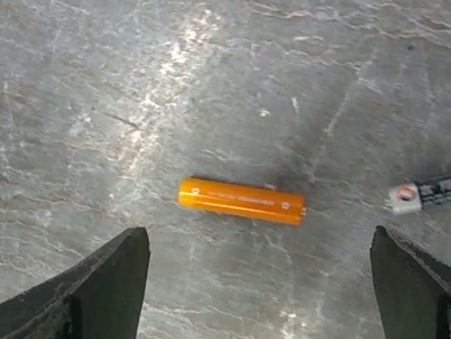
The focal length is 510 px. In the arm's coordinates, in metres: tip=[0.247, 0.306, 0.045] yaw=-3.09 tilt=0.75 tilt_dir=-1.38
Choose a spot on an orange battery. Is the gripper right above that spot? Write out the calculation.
Orange battery: pixel (228, 198)
Where the gripper would land: (266, 221)
Gap right in the picture ~ -0.013 m
Gap up in the picture ~ 0.007 m
Picture right, in the arm's axes = (cos(yaw), sin(yaw)) = (cos(-3.09), sin(-3.09)) = (-0.999, -0.052)
Picture up, in the arm's axes = (-sin(yaw), cos(yaw)) = (0.052, -0.999)
Move = gap right * picture right + gap up * picture up = -0.013 * (-0.999, -0.052) + 0.007 * (0.052, -0.999) = (0.013, -0.006) m
New position = tip + move = (0.247, 0.306) + (0.013, -0.006) = (0.260, 0.300) m
Length of the move = sqrt(0.013**2 + (-0.006)**2) = 0.014 m
Lined up (within 0.02 m)? 0.014 < 0.02, so yes
